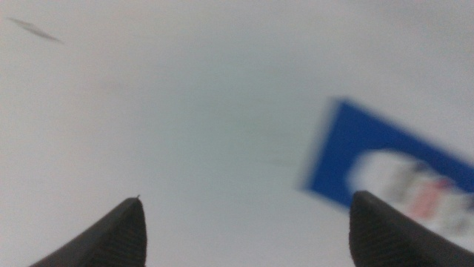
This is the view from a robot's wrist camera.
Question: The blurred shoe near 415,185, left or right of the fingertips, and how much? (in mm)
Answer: I'd say 160 millimetres right.

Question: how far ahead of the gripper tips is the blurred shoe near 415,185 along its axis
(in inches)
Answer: 6.7 inches more.

